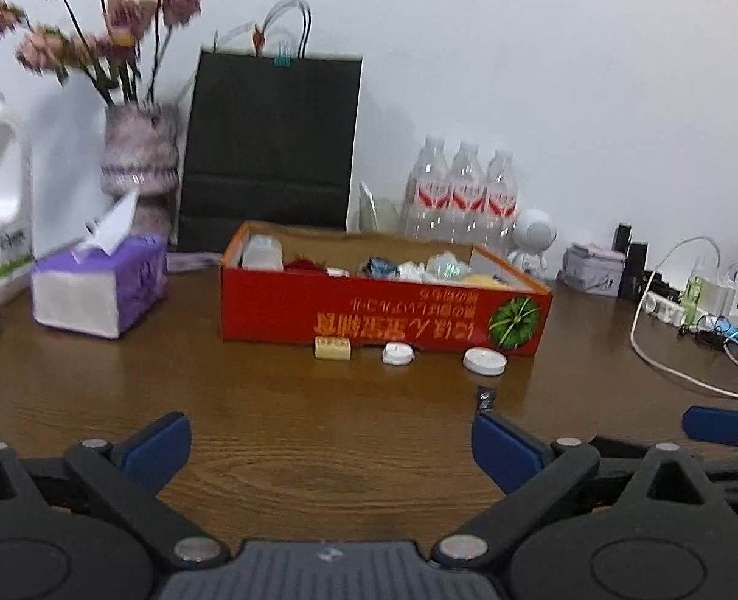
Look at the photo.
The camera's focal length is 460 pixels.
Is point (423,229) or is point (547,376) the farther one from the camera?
point (423,229)
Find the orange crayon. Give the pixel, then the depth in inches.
not in the image
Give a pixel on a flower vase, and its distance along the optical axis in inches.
(139,153), 23.8 inches
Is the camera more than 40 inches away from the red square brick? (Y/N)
not in this picture
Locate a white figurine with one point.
(532,244)
